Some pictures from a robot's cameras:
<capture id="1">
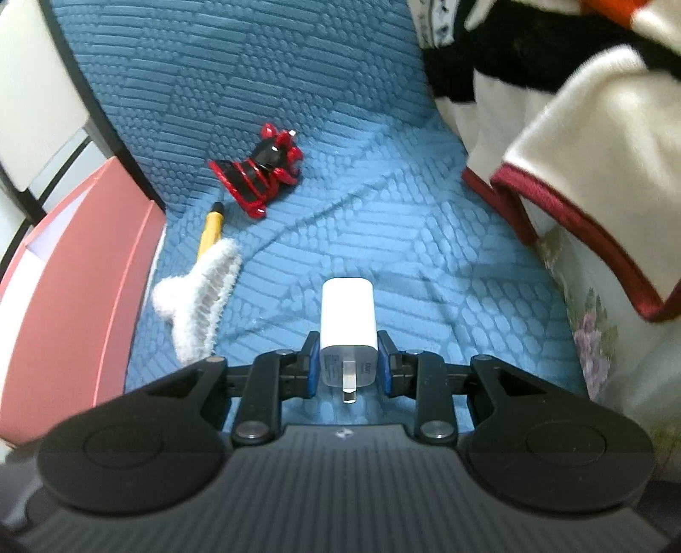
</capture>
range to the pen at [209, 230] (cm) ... 30
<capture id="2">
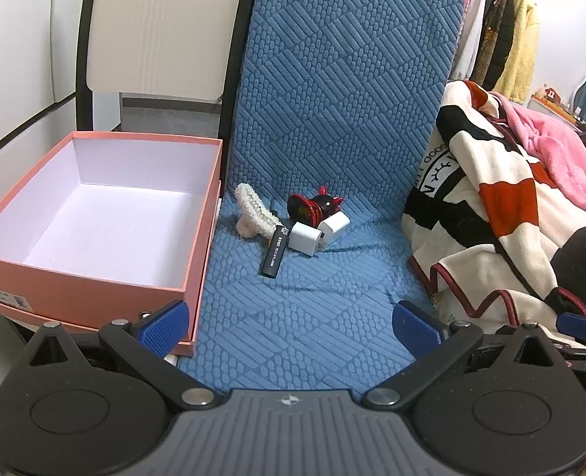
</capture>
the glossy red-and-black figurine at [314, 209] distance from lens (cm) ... 53
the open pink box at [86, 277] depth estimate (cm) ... 25
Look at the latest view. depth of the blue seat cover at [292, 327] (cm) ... 40
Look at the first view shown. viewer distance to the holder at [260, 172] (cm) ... 29
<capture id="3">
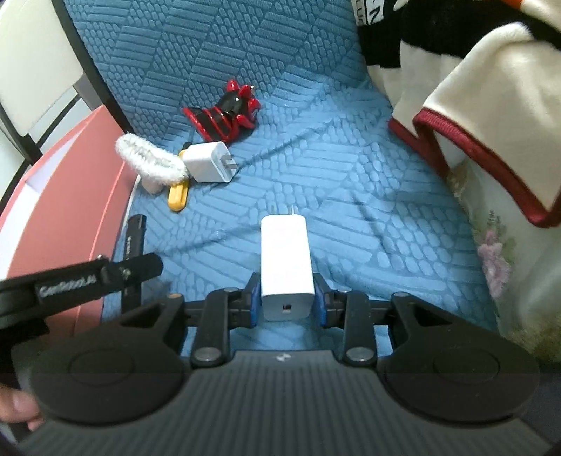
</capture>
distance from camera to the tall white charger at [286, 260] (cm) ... 13
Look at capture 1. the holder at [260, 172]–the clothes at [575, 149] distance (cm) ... 26
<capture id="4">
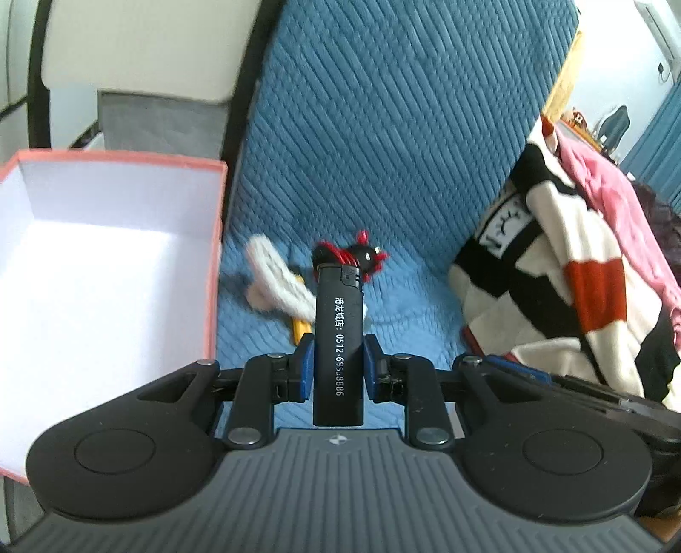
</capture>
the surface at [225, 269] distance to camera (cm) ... 39
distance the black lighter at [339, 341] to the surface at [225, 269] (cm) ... 29
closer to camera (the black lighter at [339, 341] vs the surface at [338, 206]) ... black lighter at [339, 341]
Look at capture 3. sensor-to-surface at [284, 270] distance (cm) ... 13
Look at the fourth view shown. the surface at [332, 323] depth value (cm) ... 15
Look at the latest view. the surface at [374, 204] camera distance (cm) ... 43
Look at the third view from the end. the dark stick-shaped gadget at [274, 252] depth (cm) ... 47
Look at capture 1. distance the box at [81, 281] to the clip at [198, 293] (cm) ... 13
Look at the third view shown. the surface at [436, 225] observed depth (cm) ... 18
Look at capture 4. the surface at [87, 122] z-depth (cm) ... 59
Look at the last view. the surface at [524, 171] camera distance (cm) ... 41
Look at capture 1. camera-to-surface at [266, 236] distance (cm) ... 29
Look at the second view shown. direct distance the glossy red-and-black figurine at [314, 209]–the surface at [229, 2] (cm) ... 38
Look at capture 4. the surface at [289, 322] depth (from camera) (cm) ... 37
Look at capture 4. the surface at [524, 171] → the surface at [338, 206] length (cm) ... 28
